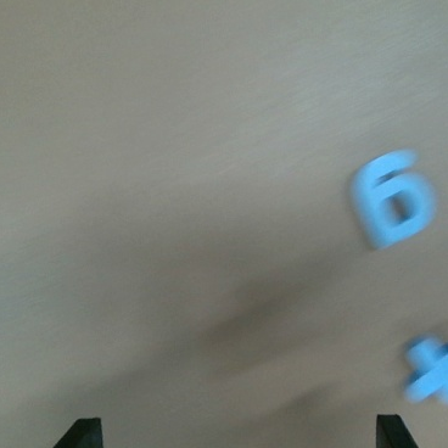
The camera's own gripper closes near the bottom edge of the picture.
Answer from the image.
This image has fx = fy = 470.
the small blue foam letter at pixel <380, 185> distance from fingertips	10.2cm
